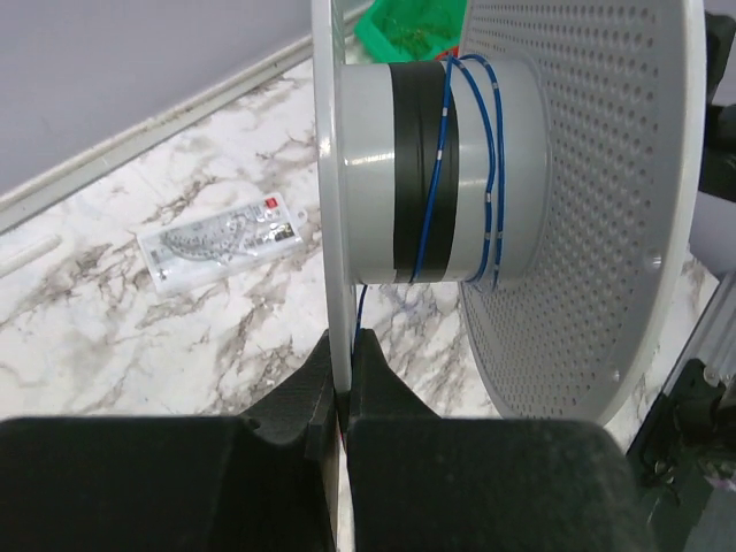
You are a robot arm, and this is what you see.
<question>What depth would a depth sensor at the camera report for the surface at (268, 339) in cm? Roughly is fine.</question>
<answer>roughly 51 centimetres</answer>
<question>Is the surface at (545, 313) at less than 40 centimetres from the camera? (Y/N)</question>
<answer>Y</answer>
<question>The surface at (372, 87) is how far from the camera in cm? Roughly is fine.</question>
<answer>roughly 15 centimetres</answer>
<question>How far off is the surface at (219, 163) from whoever took this picture in cm? Roughly is fine.</question>
<answer>roughly 56 centimetres</answer>
<question>What distance is the surface at (237, 426) from the camera at in cm? Roughly is fine.</question>
<answer>roughly 4 centimetres</answer>
<question>Is the surface at (107, 438) less than 4.3 centimetres away from where the picture was taken? (Y/N)</question>
<answer>Y</answer>
<question>Could you work out the distance between the surface at (268, 339) and the surface at (372, 87) in cm? Roughly is fine.</question>
<answer>roughly 41 centimetres</answer>
<question>I'd like to know the distance between the surface at (219, 163) and the surface at (107, 438). (in cm) Roughly is fine.</question>
<answer>roughly 58 centimetres</answer>
